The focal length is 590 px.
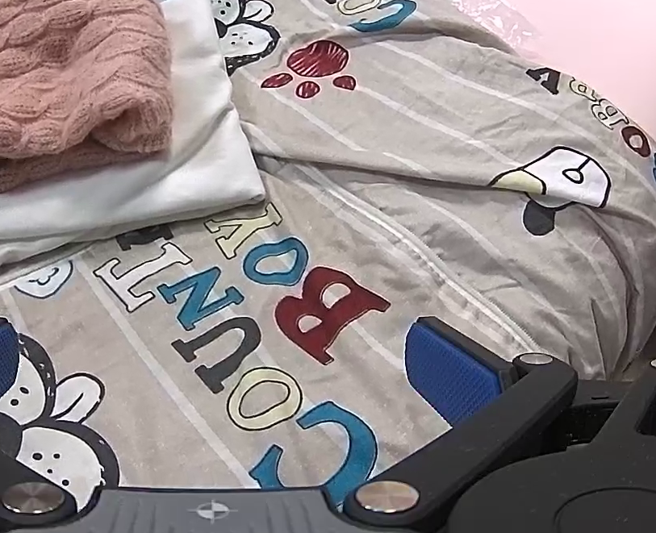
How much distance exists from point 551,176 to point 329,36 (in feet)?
0.700

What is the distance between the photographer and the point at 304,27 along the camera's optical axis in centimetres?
46.0

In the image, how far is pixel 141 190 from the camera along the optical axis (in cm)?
32.5

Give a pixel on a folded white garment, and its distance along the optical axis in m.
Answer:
(100, 175), 0.321 m

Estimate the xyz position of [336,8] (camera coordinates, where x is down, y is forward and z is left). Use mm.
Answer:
(-210, 465, -12)

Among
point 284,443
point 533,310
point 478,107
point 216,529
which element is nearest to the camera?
point 216,529

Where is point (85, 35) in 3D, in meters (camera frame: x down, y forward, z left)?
(-0.139, 0.323, 0.144)

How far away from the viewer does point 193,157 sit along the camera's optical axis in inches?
13.69

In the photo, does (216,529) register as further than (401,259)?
No

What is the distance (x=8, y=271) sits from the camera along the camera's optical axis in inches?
11.90

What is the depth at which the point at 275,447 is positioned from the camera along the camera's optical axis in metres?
0.259

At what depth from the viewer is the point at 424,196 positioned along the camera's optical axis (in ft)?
1.117

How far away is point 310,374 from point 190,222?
11.8 centimetres

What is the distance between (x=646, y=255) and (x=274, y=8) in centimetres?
35.1

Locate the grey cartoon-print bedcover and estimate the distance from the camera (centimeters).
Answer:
(390, 223), 32.9 centimeters

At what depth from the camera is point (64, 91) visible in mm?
311

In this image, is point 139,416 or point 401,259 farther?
point 401,259

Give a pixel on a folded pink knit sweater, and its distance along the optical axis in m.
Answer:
(11,90), 0.304 m

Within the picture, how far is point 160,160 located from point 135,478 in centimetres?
18.1

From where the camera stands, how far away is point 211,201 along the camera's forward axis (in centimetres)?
33.4
